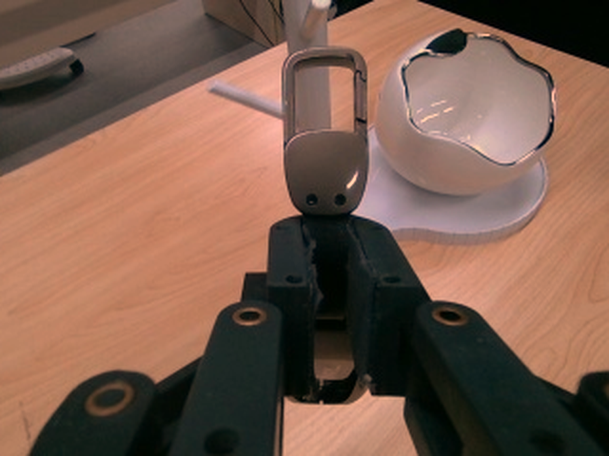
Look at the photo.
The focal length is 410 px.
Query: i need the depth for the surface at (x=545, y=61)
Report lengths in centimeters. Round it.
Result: 50 centimetres
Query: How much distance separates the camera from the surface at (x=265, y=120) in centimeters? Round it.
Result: 46 centimetres
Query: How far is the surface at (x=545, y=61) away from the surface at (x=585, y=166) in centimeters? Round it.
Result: 18 centimetres
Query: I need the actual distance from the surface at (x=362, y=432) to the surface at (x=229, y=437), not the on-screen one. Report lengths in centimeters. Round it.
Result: 23 centimetres
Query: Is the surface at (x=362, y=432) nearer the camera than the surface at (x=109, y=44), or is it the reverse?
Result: The surface at (x=362, y=432)
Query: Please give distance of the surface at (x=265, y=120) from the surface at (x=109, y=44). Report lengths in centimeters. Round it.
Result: 171 centimetres
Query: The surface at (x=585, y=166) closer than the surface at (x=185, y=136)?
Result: Yes
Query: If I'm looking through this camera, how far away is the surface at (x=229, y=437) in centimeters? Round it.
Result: 5 centimetres
